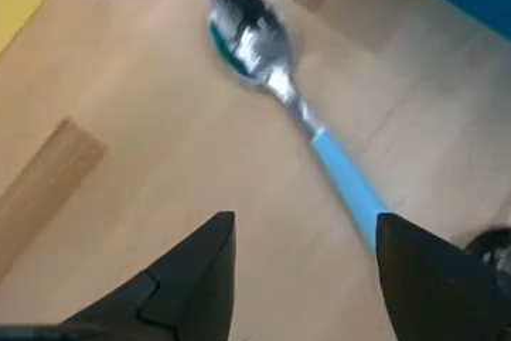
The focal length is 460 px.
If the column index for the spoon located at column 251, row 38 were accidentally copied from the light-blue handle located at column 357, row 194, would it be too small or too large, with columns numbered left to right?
too large
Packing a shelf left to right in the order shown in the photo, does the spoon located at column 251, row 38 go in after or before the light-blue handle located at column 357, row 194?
before
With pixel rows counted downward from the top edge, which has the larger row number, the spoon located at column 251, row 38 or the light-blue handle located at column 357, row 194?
the light-blue handle
